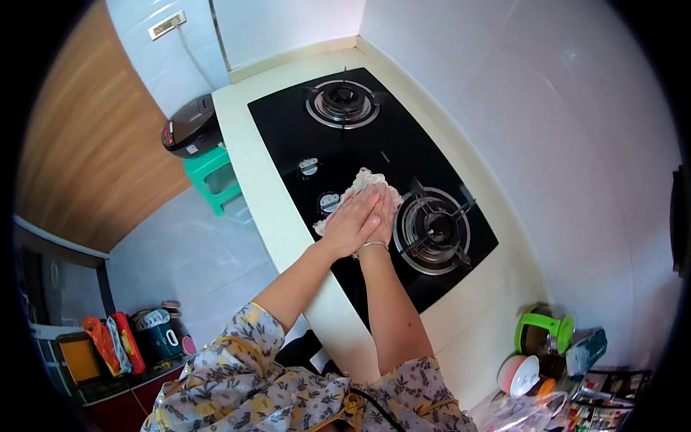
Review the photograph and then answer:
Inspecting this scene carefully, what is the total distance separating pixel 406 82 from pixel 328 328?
73.8 cm

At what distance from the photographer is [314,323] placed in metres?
0.420

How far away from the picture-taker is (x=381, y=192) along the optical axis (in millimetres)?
487

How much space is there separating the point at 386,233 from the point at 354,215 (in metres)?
0.076

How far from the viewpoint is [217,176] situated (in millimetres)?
1292

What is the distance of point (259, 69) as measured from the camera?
0.577 m

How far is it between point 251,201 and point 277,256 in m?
0.144

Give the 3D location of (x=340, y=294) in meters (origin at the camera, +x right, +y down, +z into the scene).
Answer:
(-0.023, 0.149, 0.435)

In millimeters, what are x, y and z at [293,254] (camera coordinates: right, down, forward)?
(-121, 68, 446)

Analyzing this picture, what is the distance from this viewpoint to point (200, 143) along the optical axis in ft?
2.834

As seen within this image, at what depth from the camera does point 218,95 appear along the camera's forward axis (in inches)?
21.62

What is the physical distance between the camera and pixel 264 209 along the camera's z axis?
0.467 metres

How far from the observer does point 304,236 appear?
46.0 cm

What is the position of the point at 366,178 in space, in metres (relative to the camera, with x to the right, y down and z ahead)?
(0.033, -0.098, 0.489)

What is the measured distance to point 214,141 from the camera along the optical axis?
0.874 meters

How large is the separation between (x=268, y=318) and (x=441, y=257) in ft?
1.308
